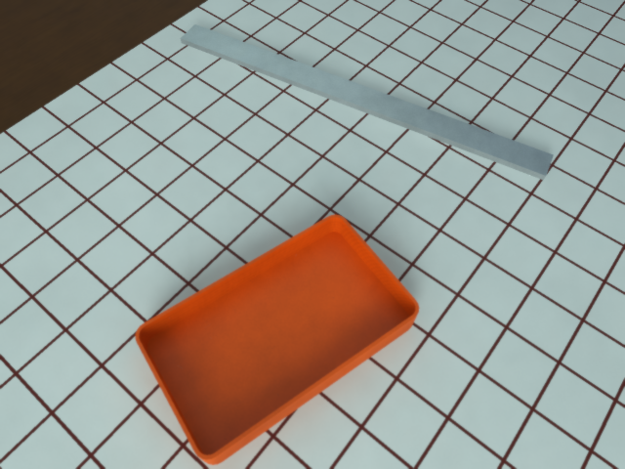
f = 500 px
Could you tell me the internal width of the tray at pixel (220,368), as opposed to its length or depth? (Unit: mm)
68 mm
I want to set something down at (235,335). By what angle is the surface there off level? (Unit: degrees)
0°
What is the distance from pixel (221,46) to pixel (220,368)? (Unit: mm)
238 mm
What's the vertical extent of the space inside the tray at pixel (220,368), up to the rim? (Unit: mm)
15 mm
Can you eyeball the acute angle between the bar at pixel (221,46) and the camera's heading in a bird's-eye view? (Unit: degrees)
63°
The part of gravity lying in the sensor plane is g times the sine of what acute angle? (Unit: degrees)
32°
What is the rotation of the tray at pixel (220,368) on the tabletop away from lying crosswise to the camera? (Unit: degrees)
35°
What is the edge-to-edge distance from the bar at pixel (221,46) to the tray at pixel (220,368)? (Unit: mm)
93 mm
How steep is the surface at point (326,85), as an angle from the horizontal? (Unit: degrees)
0°
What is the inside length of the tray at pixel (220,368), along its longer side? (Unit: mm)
119 mm
